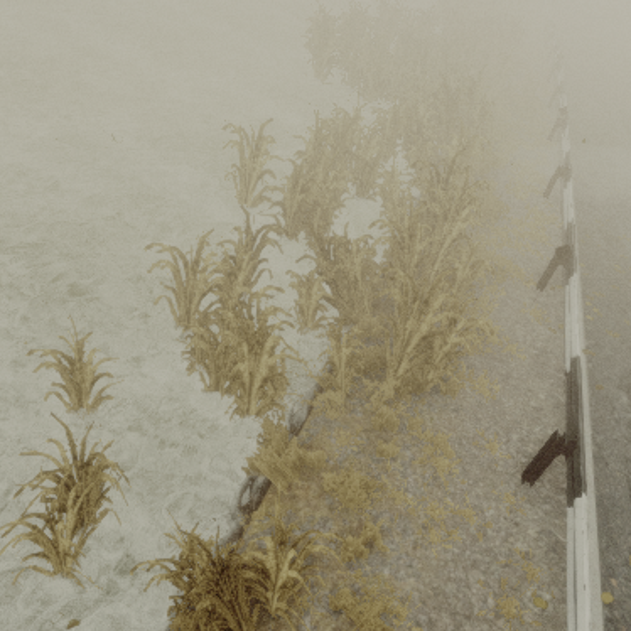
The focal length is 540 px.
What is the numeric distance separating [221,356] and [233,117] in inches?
401

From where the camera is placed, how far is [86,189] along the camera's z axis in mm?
10788

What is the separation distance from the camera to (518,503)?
248 inches

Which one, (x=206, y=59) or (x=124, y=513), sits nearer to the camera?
(x=124, y=513)

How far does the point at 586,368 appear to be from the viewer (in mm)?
8462

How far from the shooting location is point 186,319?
749 centimetres

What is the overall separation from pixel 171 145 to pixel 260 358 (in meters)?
8.35

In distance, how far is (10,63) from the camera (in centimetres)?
1430

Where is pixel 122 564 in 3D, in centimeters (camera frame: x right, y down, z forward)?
(-190, 251, 549)

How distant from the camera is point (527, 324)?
9385 mm

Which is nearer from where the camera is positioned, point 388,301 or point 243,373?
point 243,373

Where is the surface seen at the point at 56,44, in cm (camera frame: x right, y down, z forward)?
(-679, -716, 1589)

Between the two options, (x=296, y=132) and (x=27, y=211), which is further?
(x=296, y=132)

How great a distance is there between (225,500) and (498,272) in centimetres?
676

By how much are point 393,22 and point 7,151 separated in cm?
1827

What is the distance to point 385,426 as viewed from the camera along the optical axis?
6860mm

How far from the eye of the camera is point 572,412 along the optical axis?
652 cm

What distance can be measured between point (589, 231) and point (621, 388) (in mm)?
5901

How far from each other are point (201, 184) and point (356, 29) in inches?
489

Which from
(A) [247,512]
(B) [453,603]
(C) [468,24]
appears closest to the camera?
(B) [453,603]

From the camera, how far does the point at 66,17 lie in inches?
693

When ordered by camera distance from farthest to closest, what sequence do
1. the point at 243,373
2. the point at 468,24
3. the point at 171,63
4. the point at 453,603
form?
1. the point at 468,24
2. the point at 171,63
3. the point at 243,373
4. the point at 453,603

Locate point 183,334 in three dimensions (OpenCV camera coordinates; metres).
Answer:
(-1.85, 0.31, 8.01)
